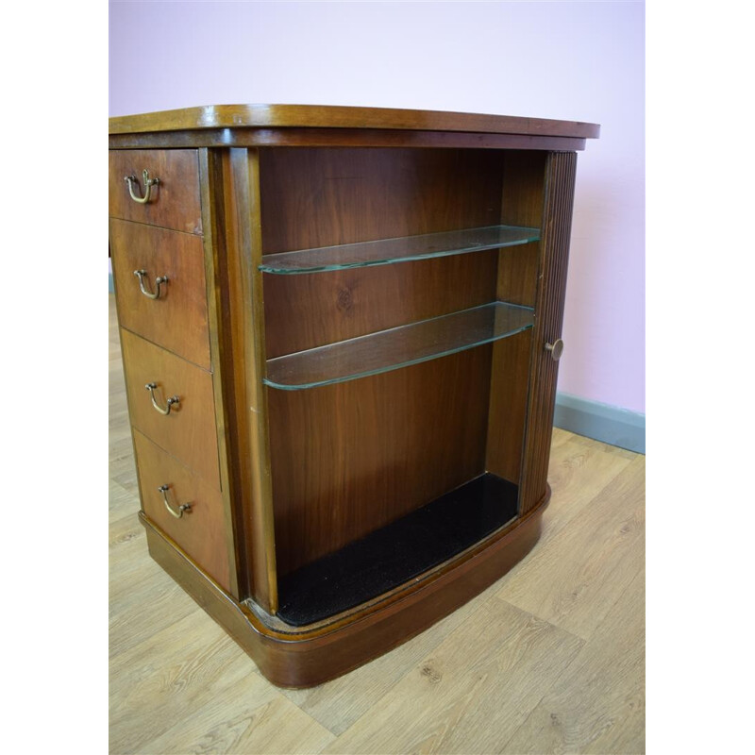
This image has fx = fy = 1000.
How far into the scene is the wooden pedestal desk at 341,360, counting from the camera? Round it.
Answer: About 131cm.
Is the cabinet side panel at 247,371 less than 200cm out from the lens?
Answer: Yes.
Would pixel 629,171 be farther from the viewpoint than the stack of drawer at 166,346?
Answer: Yes.
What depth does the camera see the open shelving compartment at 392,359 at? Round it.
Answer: Around 132cm.
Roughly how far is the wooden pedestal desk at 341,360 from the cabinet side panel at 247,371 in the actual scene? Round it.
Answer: ~14cm
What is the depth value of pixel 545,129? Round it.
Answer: About 132cm from the camera.
